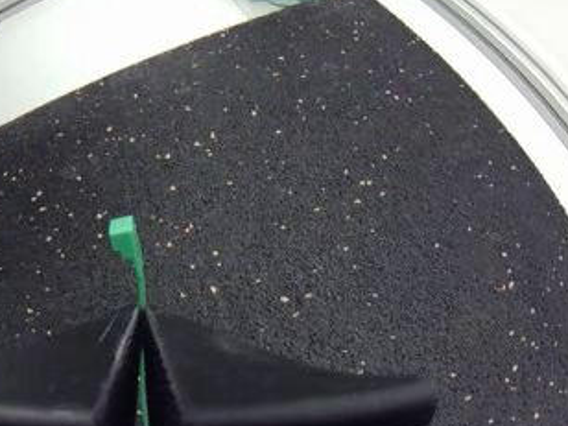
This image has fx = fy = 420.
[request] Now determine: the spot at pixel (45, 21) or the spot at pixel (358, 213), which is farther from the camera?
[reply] the spot at pixel (45, 21)
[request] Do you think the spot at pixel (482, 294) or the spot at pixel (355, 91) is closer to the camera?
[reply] the spot at pixel (482, 294)
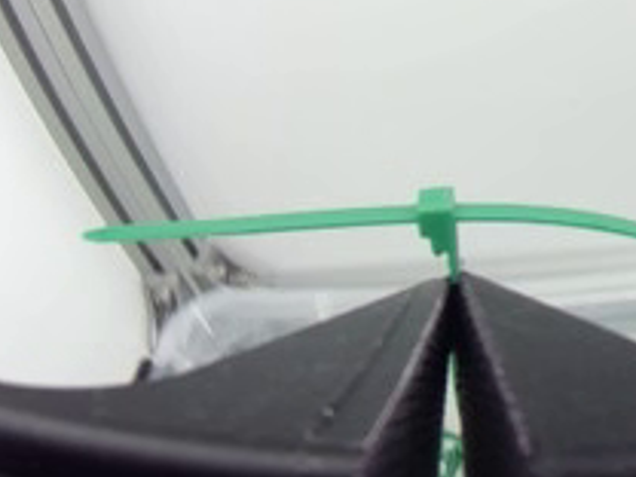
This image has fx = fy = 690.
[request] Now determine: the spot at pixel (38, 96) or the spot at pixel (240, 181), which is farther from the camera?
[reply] the spot at pixel (240, 181)
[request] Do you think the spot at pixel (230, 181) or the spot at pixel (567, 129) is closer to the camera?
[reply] the spot at pixel (567, 129)
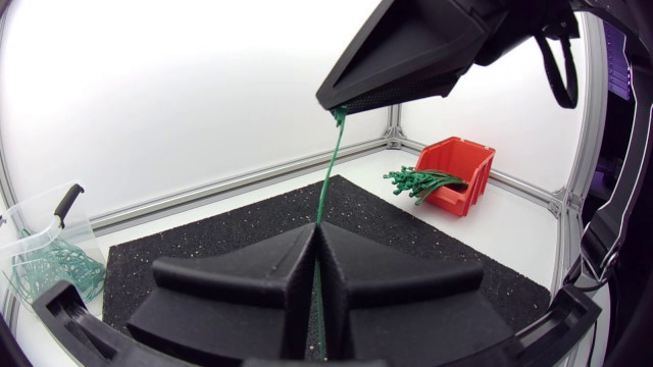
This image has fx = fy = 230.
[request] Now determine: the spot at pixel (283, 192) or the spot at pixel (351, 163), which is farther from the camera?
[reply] the spot at pixel (351, 163)
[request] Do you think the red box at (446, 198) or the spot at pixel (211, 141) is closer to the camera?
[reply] the red box at (446, 198)
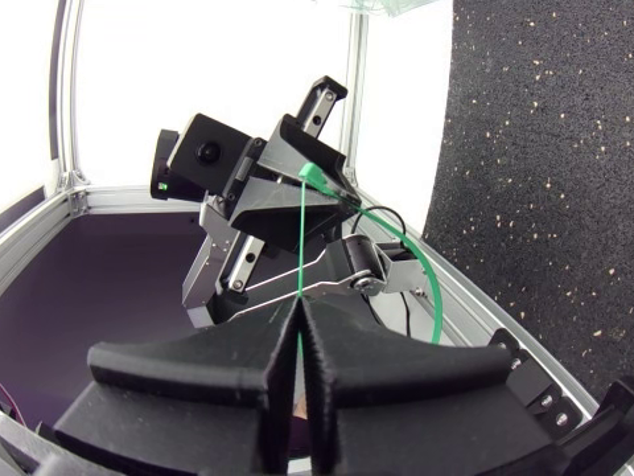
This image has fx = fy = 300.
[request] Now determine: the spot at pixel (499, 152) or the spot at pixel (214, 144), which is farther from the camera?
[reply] the spot at pixel (499, 152)
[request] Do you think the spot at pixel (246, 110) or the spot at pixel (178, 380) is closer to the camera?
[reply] the spot at pixel (178, 380)
